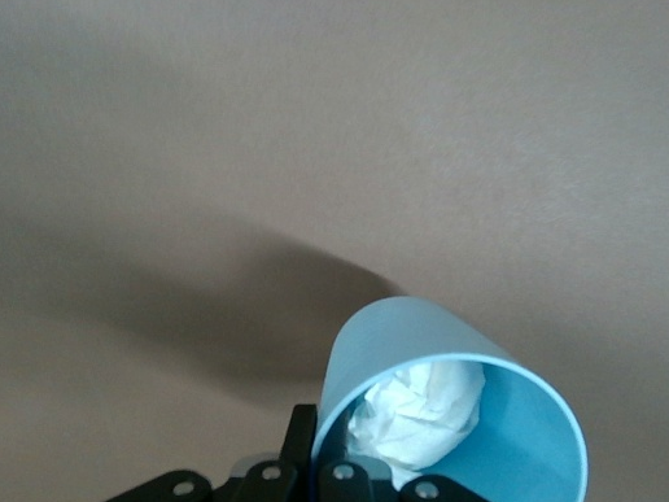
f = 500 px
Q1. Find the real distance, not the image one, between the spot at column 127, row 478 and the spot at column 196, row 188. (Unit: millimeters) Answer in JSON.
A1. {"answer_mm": 139}

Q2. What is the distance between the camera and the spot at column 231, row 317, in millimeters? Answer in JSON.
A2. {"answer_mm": 218}

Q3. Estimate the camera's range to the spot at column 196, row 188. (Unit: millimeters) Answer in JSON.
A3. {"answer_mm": 204}

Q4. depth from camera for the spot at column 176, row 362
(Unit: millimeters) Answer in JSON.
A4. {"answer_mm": 221}

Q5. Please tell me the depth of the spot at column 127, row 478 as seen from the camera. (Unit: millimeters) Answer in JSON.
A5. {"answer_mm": 231}

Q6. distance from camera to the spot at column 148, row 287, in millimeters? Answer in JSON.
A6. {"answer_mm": 211}

